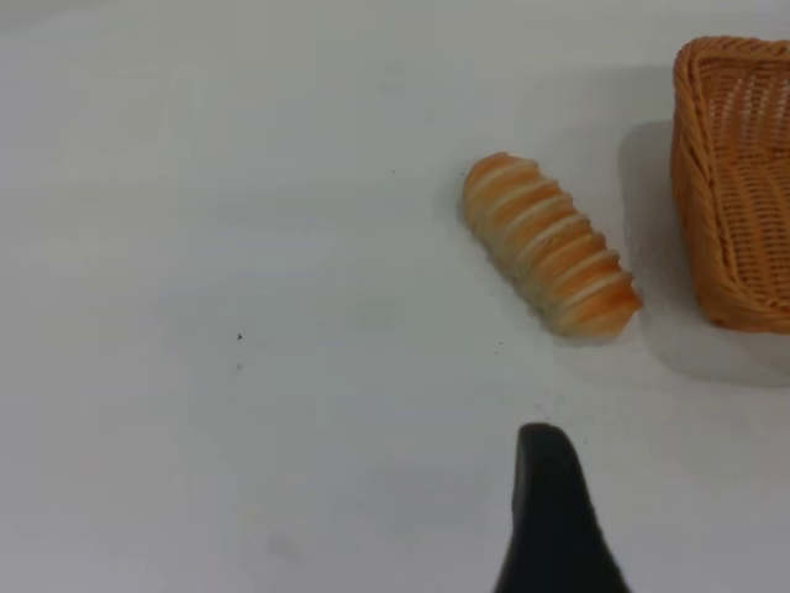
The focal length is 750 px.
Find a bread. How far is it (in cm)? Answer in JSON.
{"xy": [548, 243], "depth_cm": 47.2}
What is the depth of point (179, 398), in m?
0.47
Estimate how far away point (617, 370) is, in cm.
48.2
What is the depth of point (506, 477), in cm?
45.0
